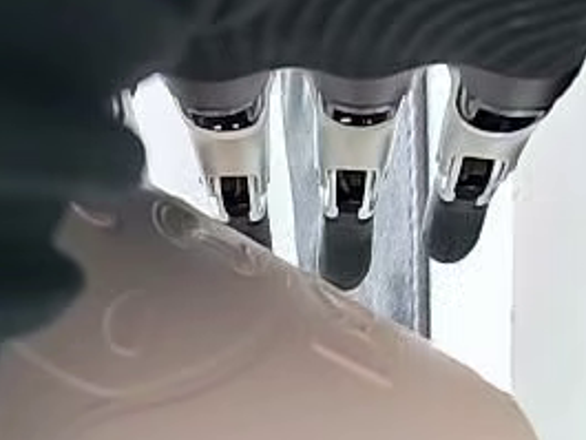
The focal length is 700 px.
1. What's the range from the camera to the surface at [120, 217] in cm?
9.0
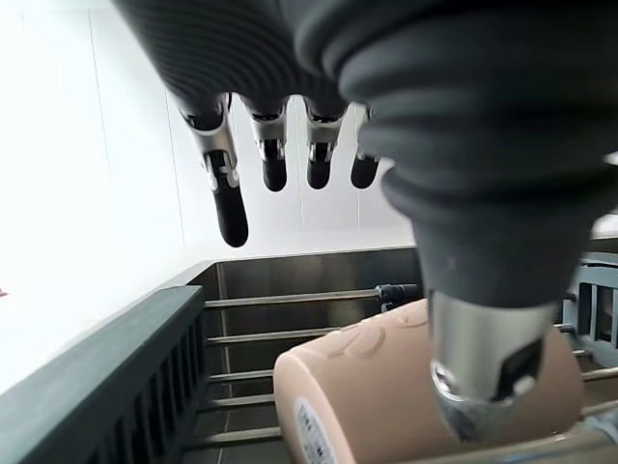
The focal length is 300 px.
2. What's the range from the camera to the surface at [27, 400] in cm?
8.9
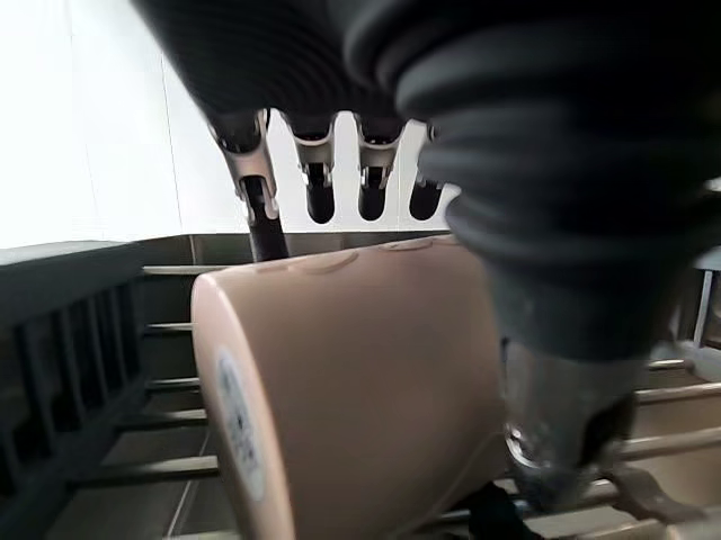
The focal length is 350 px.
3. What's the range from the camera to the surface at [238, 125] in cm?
10.4
